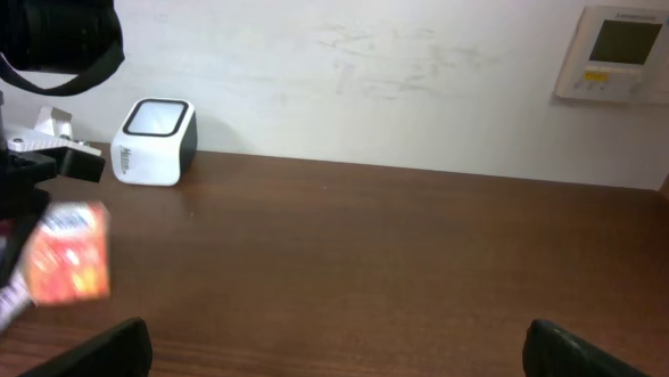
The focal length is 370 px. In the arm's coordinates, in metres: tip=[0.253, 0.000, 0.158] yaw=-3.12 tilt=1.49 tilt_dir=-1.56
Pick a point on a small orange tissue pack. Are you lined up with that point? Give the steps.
Small orange tissue pack: pixel (66, 254)
Spot straight below the gripper: below the picture
Offset right in the picture ≈ -0.208 m
Offset up in the picture ≈ 0.173 m
Picture right, in the arm's axes = (cos(yaw), sin(yaw)) = (cos(-3.12), sin(-3.12)) = (-1.000, -0.022)
Picture up, in the arm's axes = (-sin(yaw), cos(yaw)) = (0.022, -1.000)
Move = offset right × picture right + offset up × picture up = -0.208 × (-1.000, -0.022) + 0.173 × (0.022, -1.000) = (0.212, -0.168) m
Goal = tip + move = (0.253, 0.000) + (0.212, -0.168) = (0.465, -0.168) m
Distance to move = √(0.212² + (-0.168)²) = 0.270 m
Lined up (within 0.02 m)? 0.270 ≥ 0.02, so no
